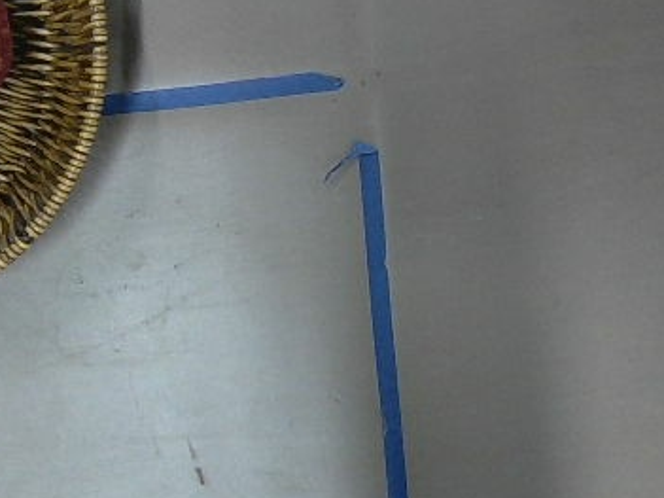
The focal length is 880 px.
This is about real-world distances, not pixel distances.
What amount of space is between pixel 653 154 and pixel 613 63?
4.8cm

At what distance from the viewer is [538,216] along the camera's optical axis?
43.4 cm

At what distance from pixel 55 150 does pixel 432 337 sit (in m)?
0.20

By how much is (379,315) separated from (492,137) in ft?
0.34

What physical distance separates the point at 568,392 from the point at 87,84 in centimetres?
27.7

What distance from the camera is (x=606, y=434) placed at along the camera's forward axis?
17.63 inches

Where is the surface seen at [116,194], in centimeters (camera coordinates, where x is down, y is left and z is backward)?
(-2.7, 10.6, -42.6)

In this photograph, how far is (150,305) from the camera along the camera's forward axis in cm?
43.3

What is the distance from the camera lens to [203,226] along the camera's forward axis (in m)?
0.43

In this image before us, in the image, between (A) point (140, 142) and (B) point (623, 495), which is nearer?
(A) point (140, 142)

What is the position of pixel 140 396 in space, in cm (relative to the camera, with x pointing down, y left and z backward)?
(7.5, 9.7, -43.8)

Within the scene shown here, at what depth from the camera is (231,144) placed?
0.42 metres

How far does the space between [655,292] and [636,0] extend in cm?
14.1

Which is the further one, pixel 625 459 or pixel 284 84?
pixel 625 459

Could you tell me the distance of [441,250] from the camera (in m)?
0.43

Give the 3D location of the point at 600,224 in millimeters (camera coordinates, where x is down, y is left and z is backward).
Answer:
(-12, -131, -435)

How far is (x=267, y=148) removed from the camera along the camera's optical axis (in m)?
0.43

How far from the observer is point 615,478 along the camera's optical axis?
1.478 feet

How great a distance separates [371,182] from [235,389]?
0.12 metres

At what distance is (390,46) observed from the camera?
422 mm

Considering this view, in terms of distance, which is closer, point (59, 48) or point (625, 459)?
point (59, 48)
